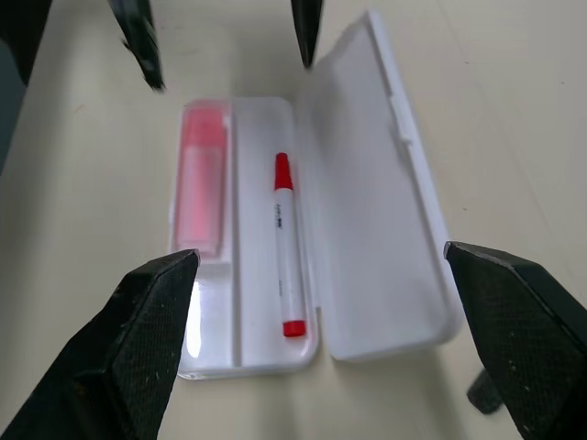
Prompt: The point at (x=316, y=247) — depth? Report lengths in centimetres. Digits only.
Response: 22.9

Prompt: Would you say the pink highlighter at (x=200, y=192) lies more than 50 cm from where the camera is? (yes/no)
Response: no

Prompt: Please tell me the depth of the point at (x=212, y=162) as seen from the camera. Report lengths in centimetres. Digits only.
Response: 25.9

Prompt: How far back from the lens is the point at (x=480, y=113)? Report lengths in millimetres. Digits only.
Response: 310

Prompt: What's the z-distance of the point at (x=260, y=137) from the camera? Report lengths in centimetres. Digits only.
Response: 27.6

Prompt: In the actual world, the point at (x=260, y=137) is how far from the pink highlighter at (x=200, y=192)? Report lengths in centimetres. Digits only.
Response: 6.5

